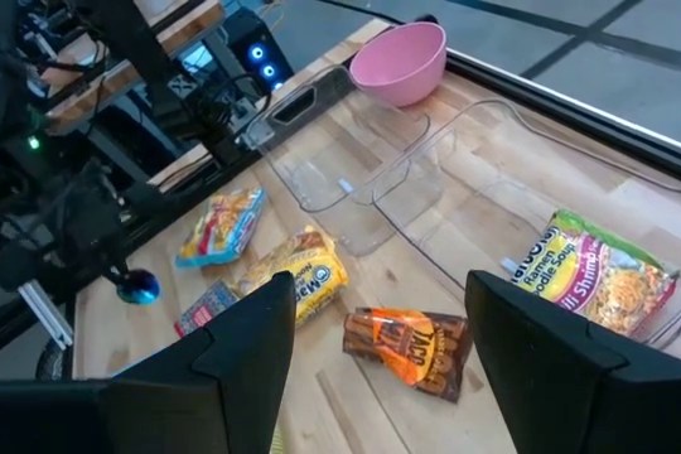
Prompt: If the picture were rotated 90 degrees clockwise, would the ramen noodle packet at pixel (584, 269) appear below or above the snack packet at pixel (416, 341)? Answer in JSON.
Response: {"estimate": "below"}

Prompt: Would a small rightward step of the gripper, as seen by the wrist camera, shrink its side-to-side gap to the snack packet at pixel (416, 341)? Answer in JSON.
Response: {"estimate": "yes"}

